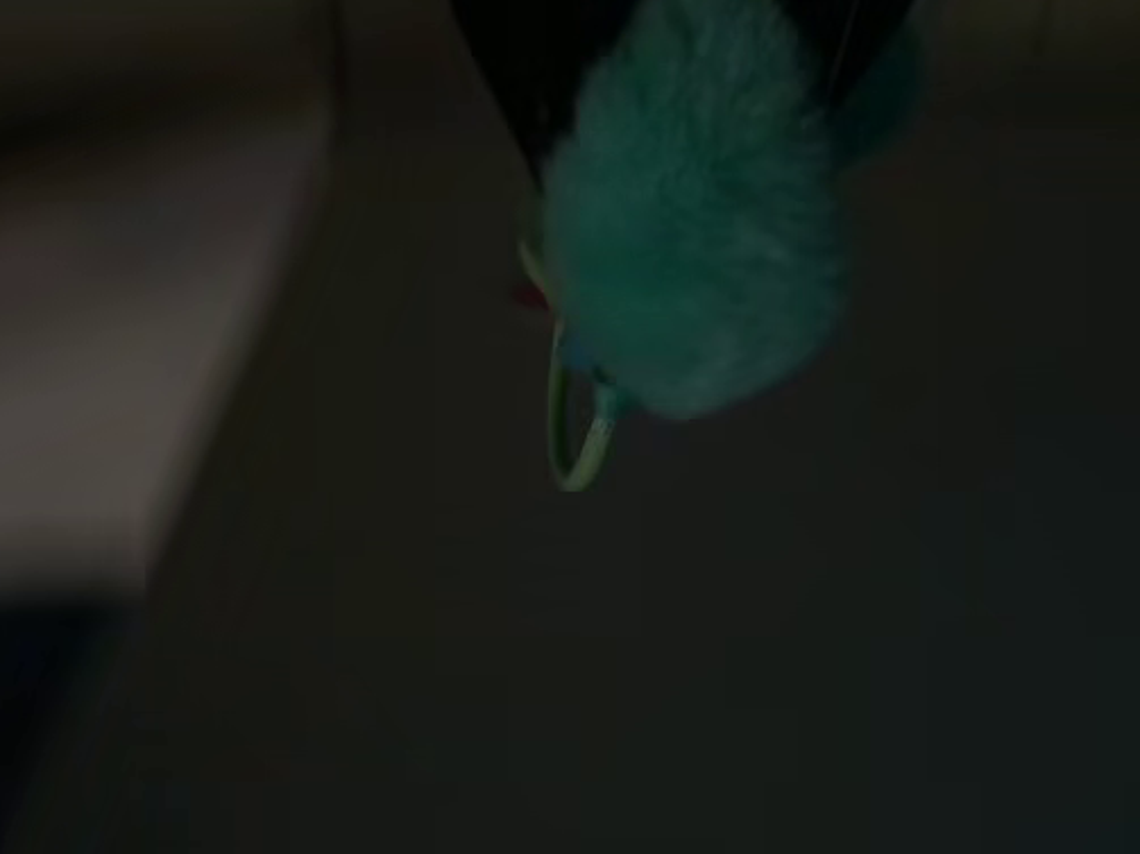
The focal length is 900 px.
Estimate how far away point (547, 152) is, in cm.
8.1
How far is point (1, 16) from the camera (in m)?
0.78
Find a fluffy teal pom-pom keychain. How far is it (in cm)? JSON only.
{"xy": [703, 252], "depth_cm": 7.7}
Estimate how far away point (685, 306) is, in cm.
8.0
